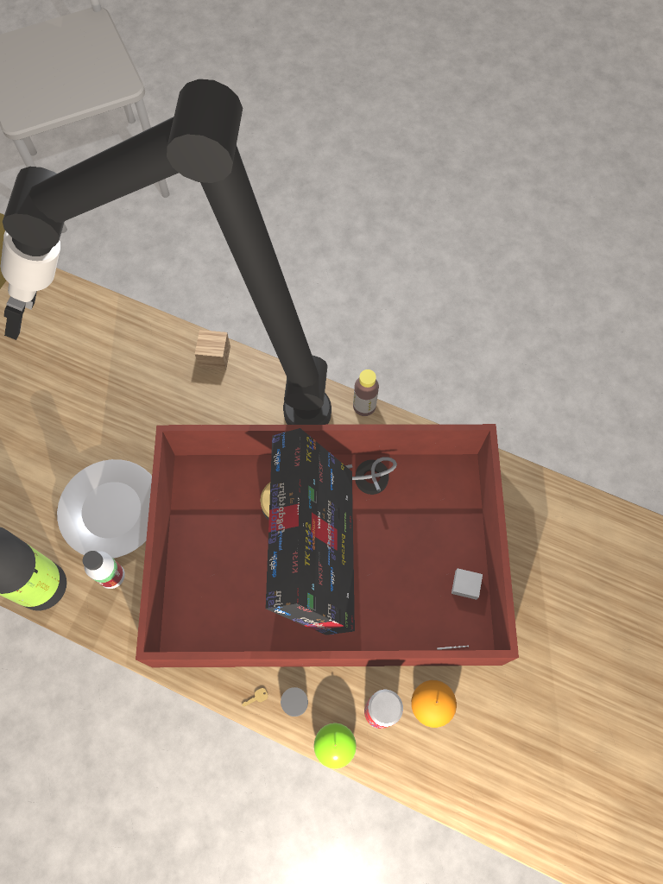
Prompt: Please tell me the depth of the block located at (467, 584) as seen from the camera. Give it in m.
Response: 1.31

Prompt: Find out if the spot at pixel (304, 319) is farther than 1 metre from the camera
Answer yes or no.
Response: yes

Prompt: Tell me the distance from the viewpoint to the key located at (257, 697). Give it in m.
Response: 1.26

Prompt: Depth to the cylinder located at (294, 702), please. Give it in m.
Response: 1.23

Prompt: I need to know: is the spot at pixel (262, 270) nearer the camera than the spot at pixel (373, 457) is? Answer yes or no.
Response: yes

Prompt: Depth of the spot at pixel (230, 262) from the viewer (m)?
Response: 2.58

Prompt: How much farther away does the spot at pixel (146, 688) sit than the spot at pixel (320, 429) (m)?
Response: 0.73

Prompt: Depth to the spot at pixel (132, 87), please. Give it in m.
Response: 2.26

